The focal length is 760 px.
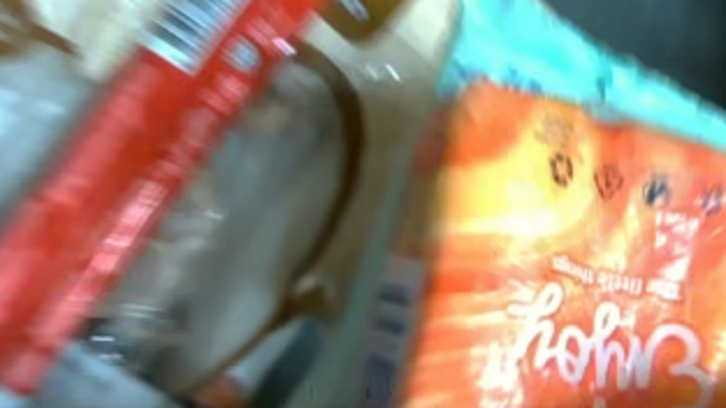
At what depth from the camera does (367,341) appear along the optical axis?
11.7 centimetres

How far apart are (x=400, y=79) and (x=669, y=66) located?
9.8 centimetres

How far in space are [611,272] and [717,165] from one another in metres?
0.023

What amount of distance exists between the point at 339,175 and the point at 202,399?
70mm

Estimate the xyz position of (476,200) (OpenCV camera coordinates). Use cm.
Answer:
(1.5, 0.0, 10.0)

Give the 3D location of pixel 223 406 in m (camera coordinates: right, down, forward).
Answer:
(-0.036, 0.054, 0.206)

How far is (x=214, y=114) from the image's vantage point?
0.200 m

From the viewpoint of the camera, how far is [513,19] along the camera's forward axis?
13.3 cm

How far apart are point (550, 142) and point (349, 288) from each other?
0.409ft

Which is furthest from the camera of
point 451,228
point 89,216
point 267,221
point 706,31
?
point 706,31

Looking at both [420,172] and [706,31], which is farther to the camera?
[706,31]

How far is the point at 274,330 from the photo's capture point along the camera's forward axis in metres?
0.211

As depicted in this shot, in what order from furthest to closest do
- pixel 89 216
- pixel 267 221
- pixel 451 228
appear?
pixel 267 221
pixel 89 216
pixel 451 228

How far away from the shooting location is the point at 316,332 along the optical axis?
216 mm

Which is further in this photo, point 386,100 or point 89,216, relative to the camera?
point 386,100

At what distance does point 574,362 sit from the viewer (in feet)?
0.328

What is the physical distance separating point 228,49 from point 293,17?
0.021 metres

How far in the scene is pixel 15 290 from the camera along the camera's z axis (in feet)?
0.595

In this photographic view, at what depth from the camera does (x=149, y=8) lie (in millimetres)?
204

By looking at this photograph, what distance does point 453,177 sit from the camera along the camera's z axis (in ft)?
0.327

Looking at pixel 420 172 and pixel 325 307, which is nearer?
pixel 420 172

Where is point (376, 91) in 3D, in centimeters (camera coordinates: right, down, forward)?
(0.4, -3.2, 21.8)

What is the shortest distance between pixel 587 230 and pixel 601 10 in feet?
0.556
